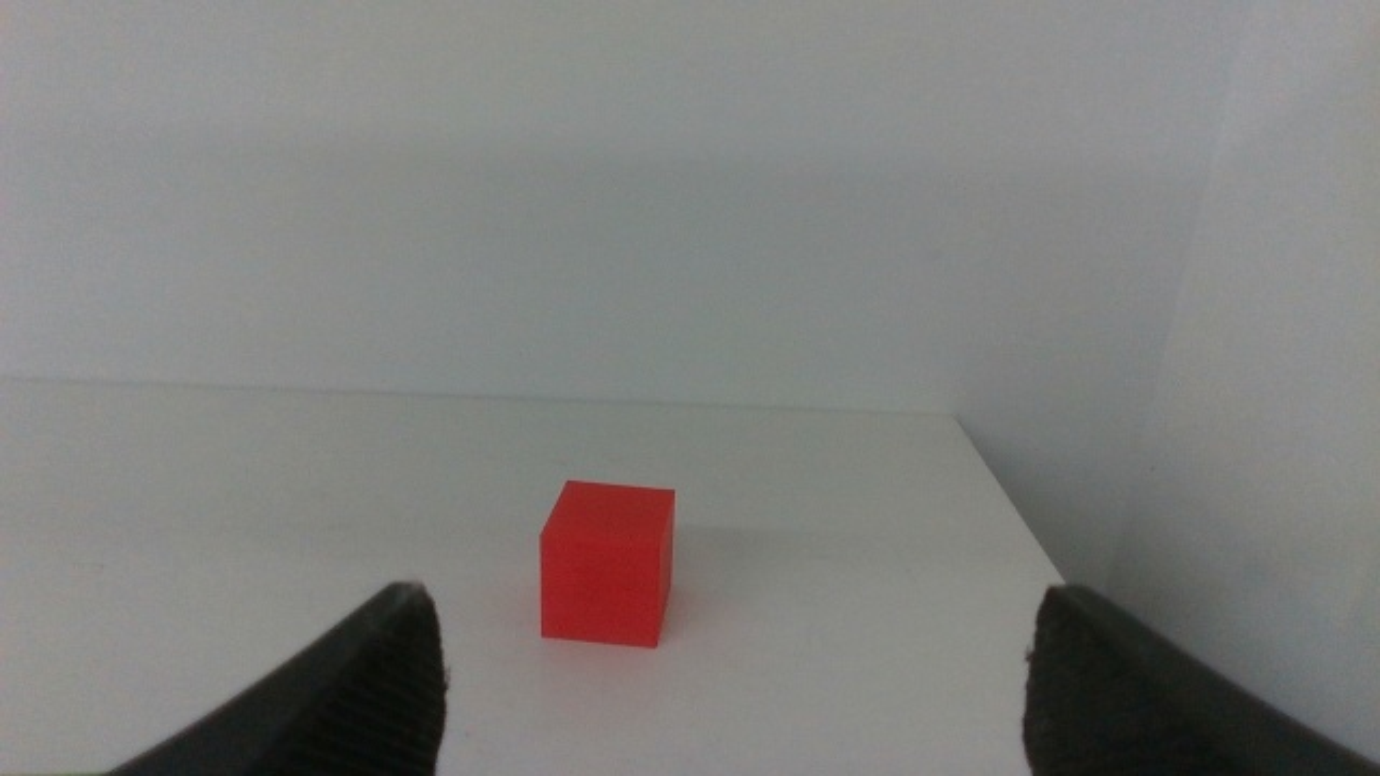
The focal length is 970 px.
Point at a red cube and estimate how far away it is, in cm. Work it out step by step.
Position in the image: (609, 563)
Edges: (598, 644), (612, 483)
Size in pixels = √((612 - 598)² + (644 - 483)²) = 162 px
Actual size ≈ 7.0 cm
Depth = focal length · actual size / size in pixels = 970 · 7.0 / 162 = 41.9 cm
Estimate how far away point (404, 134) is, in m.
0.60
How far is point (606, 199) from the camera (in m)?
0.62
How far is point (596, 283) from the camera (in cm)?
63.9
